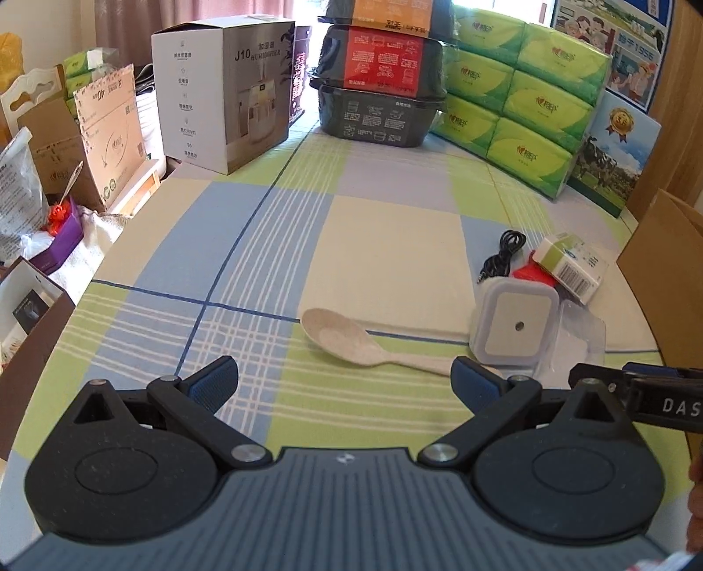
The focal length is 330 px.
Seen from the camera, the checked worktop near (387,246) lies at a depth of 30.2 cm.
Of point (80,219) and the beige spoon near (352,341), the one in front from the camera's view is the beige spoon near (352,341).
In the comparison between point (507,152) and point (624,323), the closer to the camera is point (624,323).
The z-distance from the camera to point (420,160) is 44.2 cm.
The z-distance from the camera to point (514,36) is 32.4 cm.
Taking depth into account, the checked worktop near (387,246) and point (400,271) are 3.3 cm apart.
The straight-line distance between the beige spoon near (352,341) and point (420,160) is 32.0 cm.
Point (266,260) has a depth from the camera of 27.4 cm.
